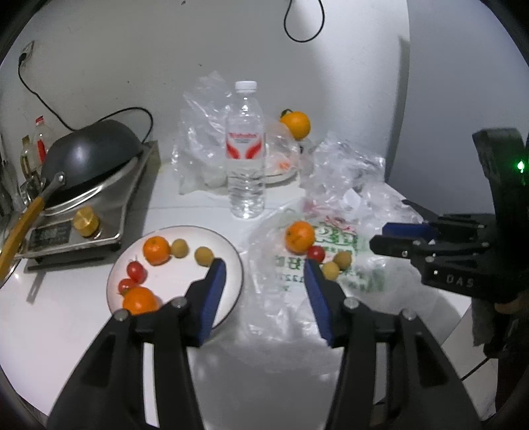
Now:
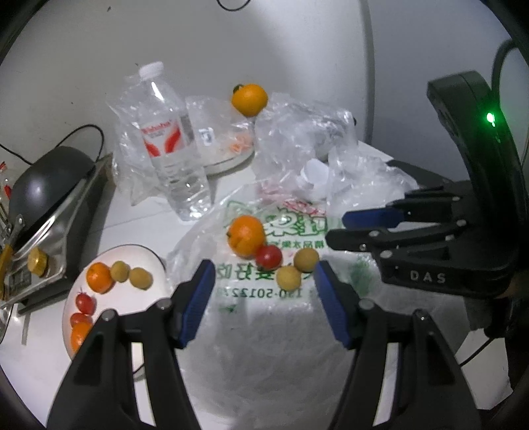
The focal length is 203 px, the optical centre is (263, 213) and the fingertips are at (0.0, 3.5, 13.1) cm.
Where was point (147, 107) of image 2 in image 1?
[237, 116]
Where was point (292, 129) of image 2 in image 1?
[340, 163]
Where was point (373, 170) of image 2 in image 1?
[392, 205]
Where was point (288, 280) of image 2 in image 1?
[332, 272]
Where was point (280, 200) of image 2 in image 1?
[324, 215]
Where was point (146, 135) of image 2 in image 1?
[232, 138]
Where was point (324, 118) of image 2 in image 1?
[366, 160]
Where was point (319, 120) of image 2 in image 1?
[362, 161]
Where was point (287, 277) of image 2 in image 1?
[331, 270]
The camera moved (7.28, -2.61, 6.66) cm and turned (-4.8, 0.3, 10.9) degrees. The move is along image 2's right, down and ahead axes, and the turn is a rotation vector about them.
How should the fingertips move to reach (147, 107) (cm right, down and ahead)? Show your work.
Same point in image 1: (237, 116)
Lens distortion: too large to triangulate
Depth by eye ≈ 18.8 cm
Right of the camera ≈ -13.6 cm
Down from the camera ≈ -12.5 cm
From the fingertips = (right, down, depth) − fingertips = (-13.6, -12.5, 18.8) − (0.0, 3.5, 13.1) = (-13.6, -16.0, 5.7) cm
Is that point where the fingertips would close? no
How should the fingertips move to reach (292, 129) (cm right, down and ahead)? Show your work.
Same point in image 1: (340, 163)
Lens distortion: too large to triangulate
Depth by eye ≈ 24.7 cm
Right of the camera ≈ 3.8 cm
Down from the camera ≈ -11.0 cm
From the fingertips = (right, down, depth) − fingertips = (3.8, -11.0, 24.7) − (0.0, 3.5, 13.1) = (3.8, -14.5, 11.6) cm
Is that point where the fingertips would close? no
